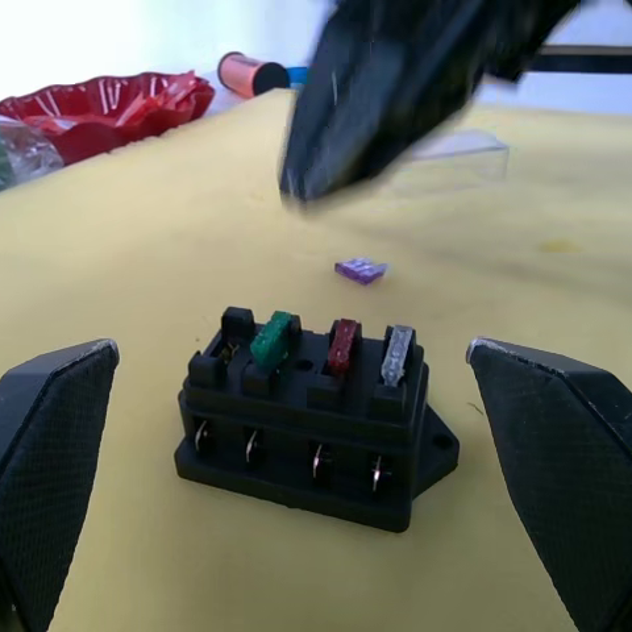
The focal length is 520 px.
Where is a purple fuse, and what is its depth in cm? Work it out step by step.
Pixel: (361, 271)
Edge pixels: (336, 264), (381, 276)
Span in the image = √((381 - 336)² + (276 - 264)²) = 47 px
True span ≈ 2.1 cm
Depth = focal length × true span / span in the image = 520 × 2.1 / 47 = 23.2 cm
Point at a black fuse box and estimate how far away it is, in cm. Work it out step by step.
Pixel: (304, 423)
Edge pixels: (185, 377), (458, 443)
Span in the image = √((458 - 185)² + (443 - 377)²) = 281 px
True span ≈ 8.0 cm
Depth = focal length × true span / span in the image = 520 × 8.0 / 281 = 14.8 cm
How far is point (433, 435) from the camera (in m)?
0.150
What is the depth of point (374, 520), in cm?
13.4
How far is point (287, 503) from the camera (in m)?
0.143
